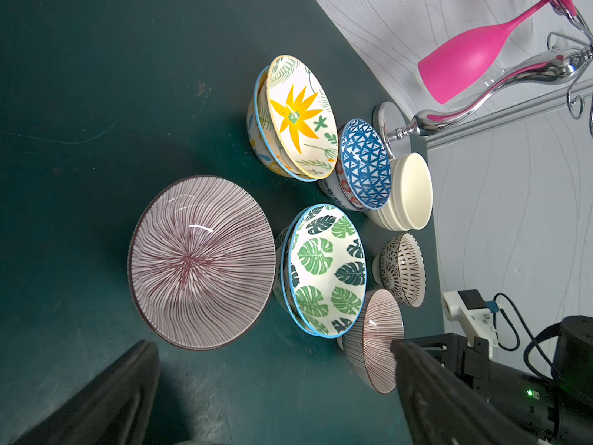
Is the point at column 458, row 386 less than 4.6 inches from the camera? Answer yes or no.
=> yes
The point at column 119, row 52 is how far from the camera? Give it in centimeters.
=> 19.2 centimeters
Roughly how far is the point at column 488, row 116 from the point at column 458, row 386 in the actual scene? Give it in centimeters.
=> 88.8 centimeters
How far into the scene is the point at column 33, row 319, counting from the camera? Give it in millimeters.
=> 139 millimeters
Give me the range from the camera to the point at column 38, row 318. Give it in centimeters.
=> 14.0 centimeters
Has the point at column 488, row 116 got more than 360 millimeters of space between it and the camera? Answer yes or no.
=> yes
